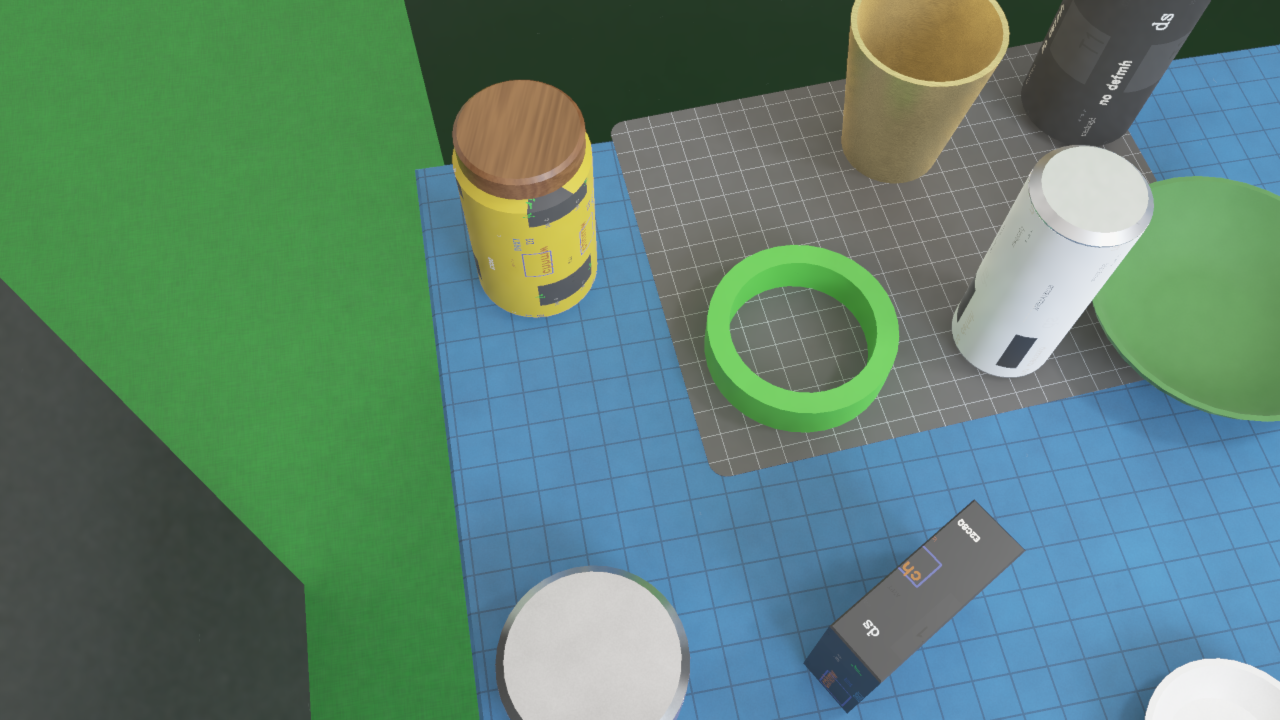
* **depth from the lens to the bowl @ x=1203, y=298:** 59.1 centimeters
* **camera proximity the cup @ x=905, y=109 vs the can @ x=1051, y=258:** The can
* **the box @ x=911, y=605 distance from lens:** 44.3 centimeters
